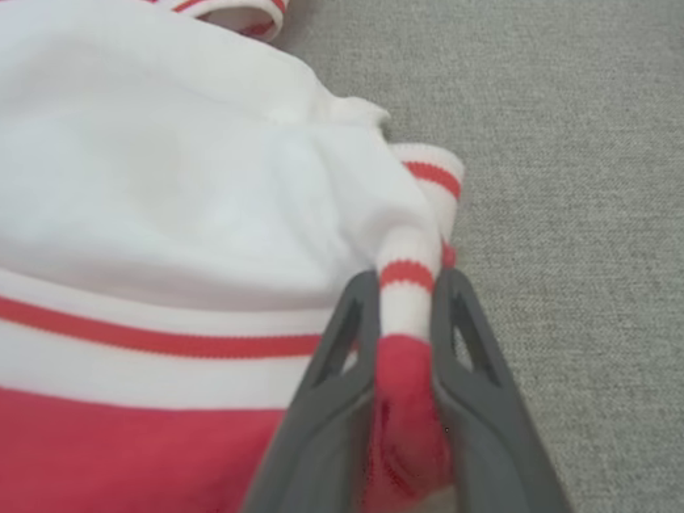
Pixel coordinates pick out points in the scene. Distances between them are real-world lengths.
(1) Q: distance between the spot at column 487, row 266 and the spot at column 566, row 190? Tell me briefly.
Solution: 1.5 inches or so.
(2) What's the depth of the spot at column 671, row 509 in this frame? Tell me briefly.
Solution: Looks like 4.5 inches.
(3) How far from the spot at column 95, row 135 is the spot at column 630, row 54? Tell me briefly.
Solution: About 7.1 inches.
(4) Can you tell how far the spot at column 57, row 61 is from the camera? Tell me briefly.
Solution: That's 5.6 inches.
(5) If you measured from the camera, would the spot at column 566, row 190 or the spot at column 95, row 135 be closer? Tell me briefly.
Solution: It's the spot at column 95, row 135.
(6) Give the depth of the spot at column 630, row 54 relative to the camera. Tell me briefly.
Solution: The spot at column 630, row 54 sits about 8.7 inches away.
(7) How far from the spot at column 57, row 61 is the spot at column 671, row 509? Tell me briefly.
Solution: roughly 6.0 inches
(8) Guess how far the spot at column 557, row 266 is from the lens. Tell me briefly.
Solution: Approximately 6.1 inches.
